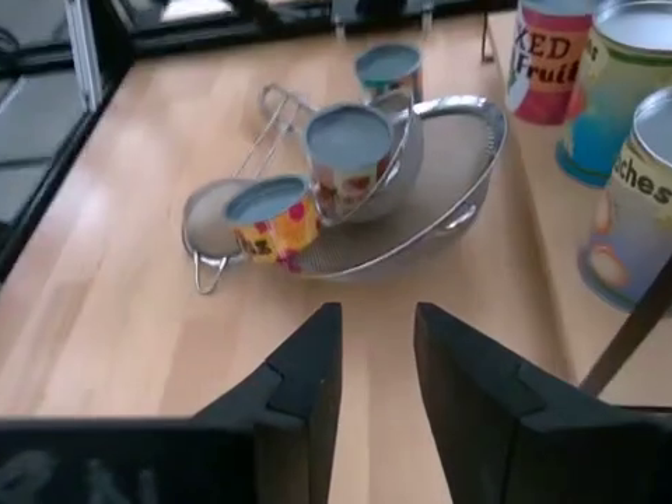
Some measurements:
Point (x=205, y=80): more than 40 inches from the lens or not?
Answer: no
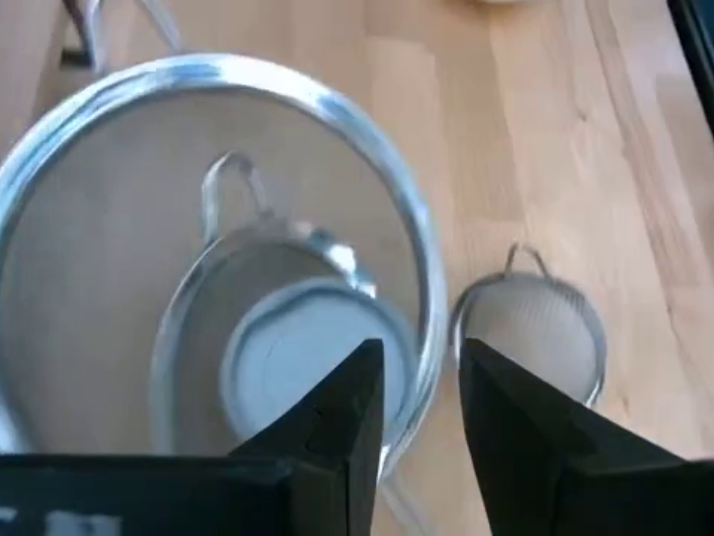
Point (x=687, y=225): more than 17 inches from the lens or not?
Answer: no
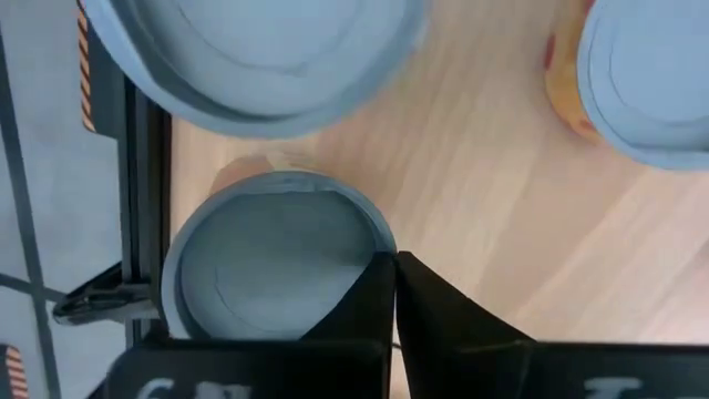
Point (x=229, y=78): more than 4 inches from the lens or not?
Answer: no
